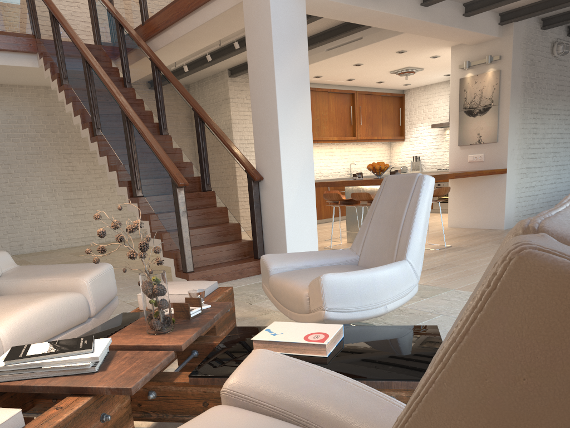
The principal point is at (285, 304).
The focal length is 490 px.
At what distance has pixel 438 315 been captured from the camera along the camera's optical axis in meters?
3.47

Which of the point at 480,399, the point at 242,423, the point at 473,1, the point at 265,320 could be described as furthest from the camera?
the point at 473,1

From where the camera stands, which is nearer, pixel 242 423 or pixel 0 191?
pixel 242 423

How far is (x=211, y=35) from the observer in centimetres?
632

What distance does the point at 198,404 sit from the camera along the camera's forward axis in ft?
6.12

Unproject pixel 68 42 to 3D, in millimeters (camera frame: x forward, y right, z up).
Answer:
(6229, -2776, 3358)

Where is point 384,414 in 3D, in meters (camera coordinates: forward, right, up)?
(1.11, 0.23, -0.25)

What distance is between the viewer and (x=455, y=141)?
7.88m

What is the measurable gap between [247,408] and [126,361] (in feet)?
2.44

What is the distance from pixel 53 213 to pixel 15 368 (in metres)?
8.22

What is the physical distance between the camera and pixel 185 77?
9.52m

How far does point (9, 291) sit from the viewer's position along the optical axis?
3.32 meters

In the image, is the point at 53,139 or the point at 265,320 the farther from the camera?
the point at 53,139

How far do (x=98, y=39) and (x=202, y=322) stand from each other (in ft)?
23.9

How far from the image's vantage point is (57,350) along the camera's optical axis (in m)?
1.84

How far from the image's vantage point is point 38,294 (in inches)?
118

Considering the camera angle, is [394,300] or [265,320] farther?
[265,320]

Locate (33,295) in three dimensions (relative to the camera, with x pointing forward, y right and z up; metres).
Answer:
(2.97, -1.54, 0.05)

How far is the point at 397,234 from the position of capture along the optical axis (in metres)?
2.98

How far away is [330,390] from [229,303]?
58.9 inches

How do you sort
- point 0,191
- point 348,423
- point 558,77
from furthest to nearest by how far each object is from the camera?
point 0,191 > point 558,77 > point 348,423

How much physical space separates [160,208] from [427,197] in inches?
124

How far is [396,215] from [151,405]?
1.92 metres
